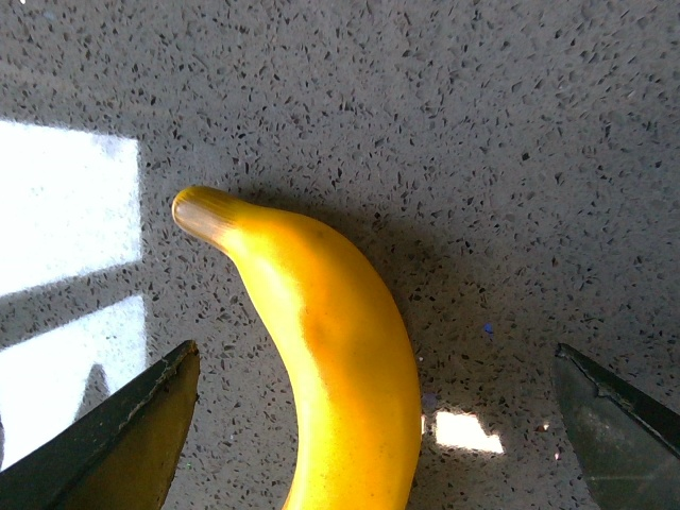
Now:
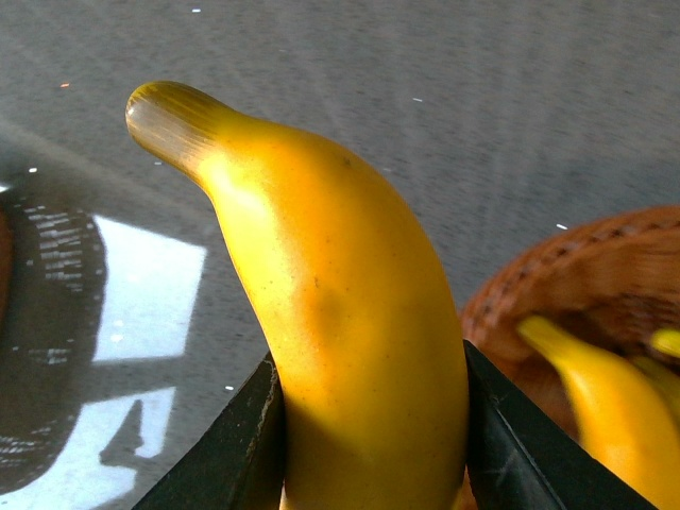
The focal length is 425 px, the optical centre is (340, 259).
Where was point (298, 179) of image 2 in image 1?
moved
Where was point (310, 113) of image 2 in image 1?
out of view
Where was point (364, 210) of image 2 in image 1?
moved
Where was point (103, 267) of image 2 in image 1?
out of view
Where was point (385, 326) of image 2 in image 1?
moved
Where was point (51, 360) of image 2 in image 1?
out of view
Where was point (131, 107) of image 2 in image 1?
moved
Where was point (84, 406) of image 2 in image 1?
out of view
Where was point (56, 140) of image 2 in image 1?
out of view
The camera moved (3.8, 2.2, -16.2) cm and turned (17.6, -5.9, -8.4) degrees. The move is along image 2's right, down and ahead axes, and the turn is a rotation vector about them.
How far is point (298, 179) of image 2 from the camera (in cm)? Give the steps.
Same point in image 1: it moved, so can't triangulate
Depth: about 8.0 cm
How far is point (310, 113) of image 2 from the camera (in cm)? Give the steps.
Same point in image 1: out of view, so can't triangulate
Depth: about 32.6 cm
